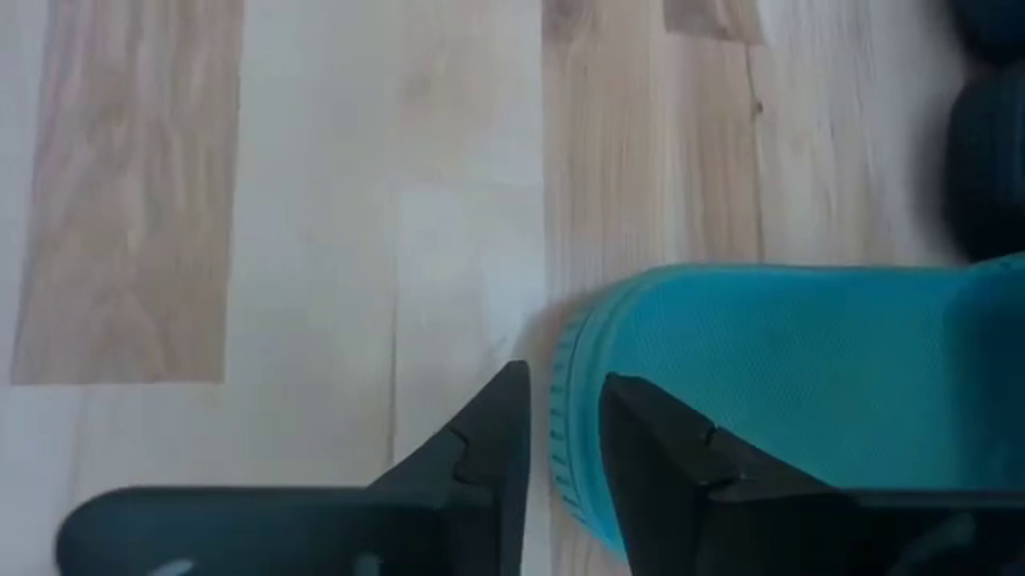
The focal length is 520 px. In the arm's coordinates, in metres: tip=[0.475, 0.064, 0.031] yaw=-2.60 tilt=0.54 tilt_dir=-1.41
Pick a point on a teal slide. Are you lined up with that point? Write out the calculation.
Teal slide: at (769, 384)
Where the gripper would land: (516, 373)
Offset right in the picture: about 0.069 m
Offset up in the picture: about -0.003 m
Picture right, in the arm's axes = (cos(yaw), sin(yaw)) = (cos(-2.60), sin(-2.60)) = (-0.857, -0.516)
Picture up, in the arm's axes = (-sin(yaw), cos(yaw)) = (0.516, -0.857)
Move = offset right * picture right + offset up * picture up = 0.069 * (-0.857, -0.516) + (-0.003) * (0.516, -0.857) = (-0.061, -0.033) m
Goal = tip + move = (0.475, 0.064) + (-0.061, -0.033) = (0.414, 0.031) m
Length of the move = sqrt((-0.061)^2 + (-0.033)^2) = 0.069 m
Lined up (within 0.02 m)? 0.069 >= 0.02, so no
